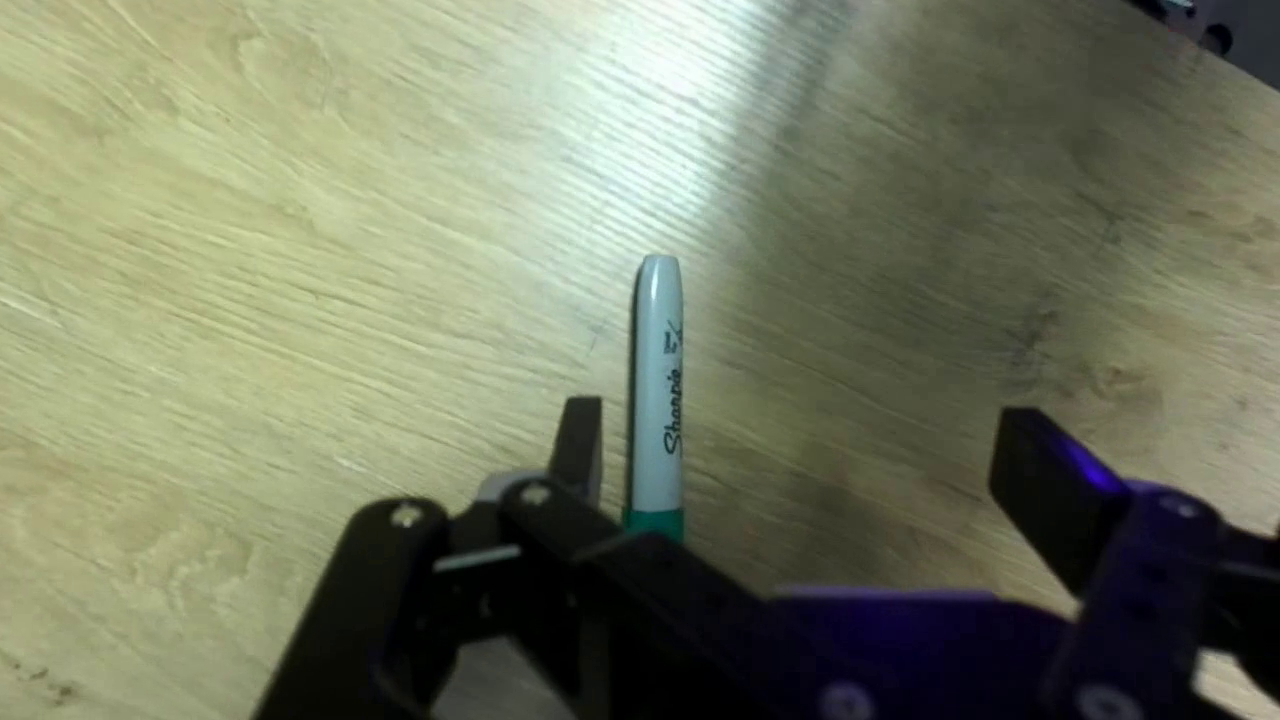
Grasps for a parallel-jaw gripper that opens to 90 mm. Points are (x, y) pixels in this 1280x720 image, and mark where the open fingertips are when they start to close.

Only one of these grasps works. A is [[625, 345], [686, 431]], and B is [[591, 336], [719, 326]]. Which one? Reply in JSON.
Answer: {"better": "B", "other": "too_narrow"}

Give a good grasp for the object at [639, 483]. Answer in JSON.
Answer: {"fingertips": [[602, 389], [708, 387]]}

